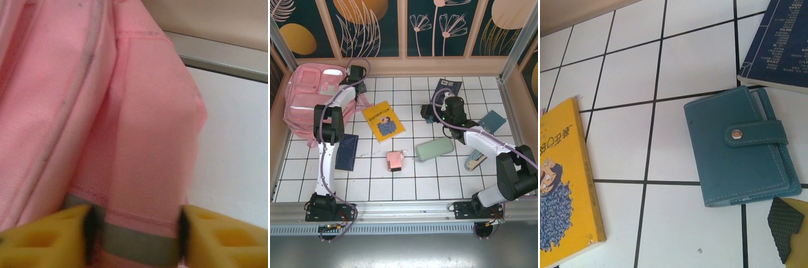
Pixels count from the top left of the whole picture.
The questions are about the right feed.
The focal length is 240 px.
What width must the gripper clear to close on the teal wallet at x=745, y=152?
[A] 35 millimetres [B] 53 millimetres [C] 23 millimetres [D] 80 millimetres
[D]
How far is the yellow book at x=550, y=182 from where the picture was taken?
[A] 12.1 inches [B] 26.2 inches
[A]
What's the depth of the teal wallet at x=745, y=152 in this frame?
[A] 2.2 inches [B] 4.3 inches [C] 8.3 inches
[C]
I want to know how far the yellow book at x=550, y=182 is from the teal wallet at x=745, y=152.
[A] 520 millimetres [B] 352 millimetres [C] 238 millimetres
[C]
